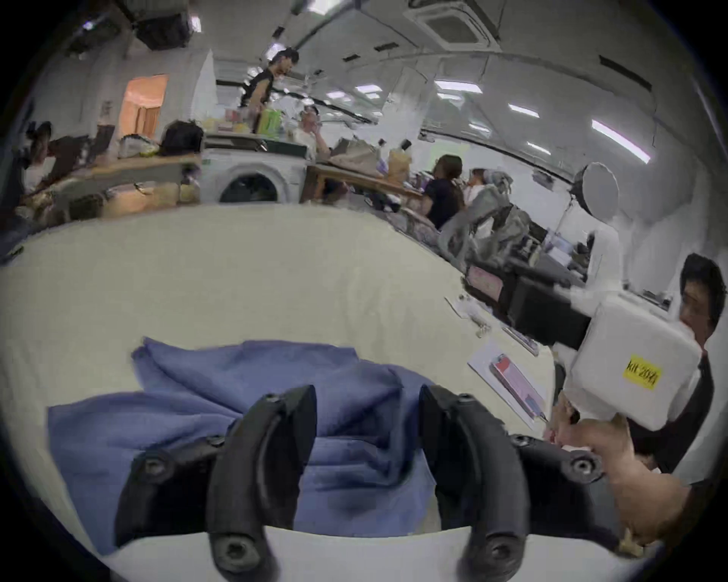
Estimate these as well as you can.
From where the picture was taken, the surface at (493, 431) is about 59 mm away.
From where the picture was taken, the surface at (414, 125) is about 5165 mm away.
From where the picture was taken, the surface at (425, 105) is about 4773 mm away.
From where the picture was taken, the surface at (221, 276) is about 359 mm away.
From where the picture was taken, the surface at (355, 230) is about 813 mm away.
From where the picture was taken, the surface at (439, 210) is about 1373 mm away.
